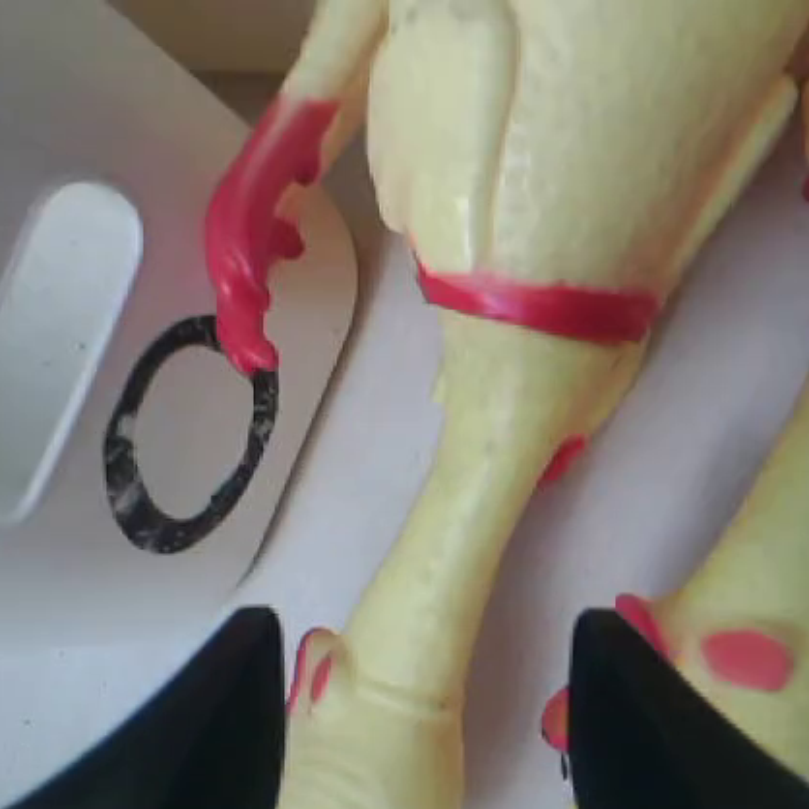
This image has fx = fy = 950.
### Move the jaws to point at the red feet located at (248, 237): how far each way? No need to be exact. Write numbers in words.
Left: thirty-five millimetres, then up: forty millimetres.

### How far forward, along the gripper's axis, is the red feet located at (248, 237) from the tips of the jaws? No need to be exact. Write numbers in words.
Eighty-seven millimetres.

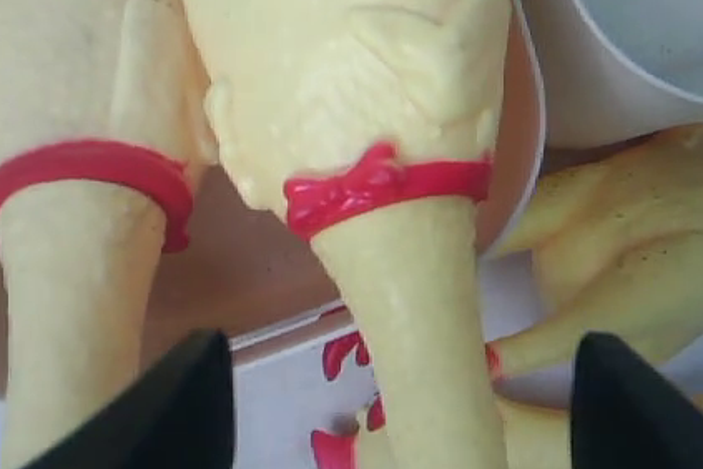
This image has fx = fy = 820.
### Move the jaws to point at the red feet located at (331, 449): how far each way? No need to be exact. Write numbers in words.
Left: twenty-nine millimetres, then down: one hundred forty-eight millimetres.

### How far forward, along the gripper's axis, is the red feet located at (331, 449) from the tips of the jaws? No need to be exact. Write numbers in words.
One hundred sixty-eight millimetres.

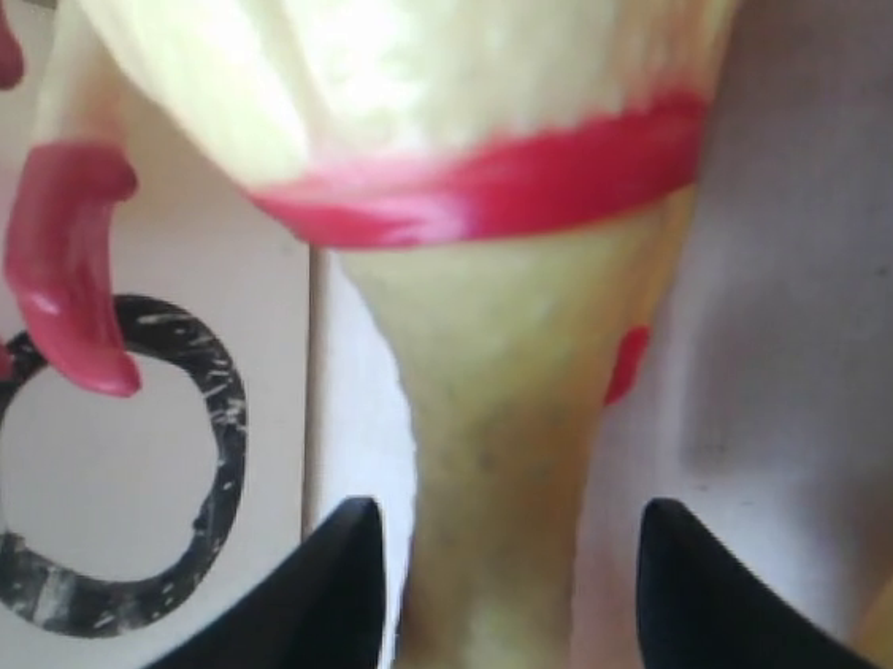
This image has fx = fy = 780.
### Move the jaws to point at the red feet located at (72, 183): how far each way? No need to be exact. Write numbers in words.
Left: sixty-seven millimetres, then up: fifty-three millimetres.

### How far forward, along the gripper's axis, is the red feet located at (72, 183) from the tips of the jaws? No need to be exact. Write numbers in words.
Nineteen millimetres.

